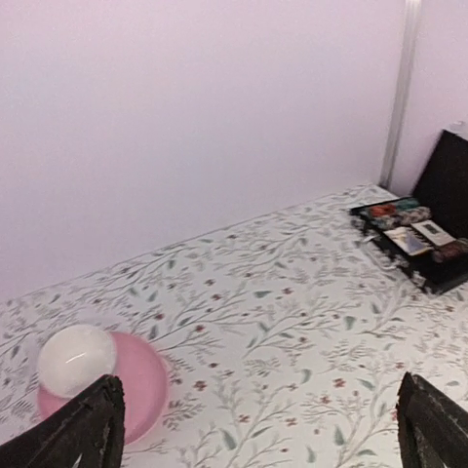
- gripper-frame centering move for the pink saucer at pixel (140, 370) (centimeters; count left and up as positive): +17.3, -28.1
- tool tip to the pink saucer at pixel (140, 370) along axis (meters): 0.239
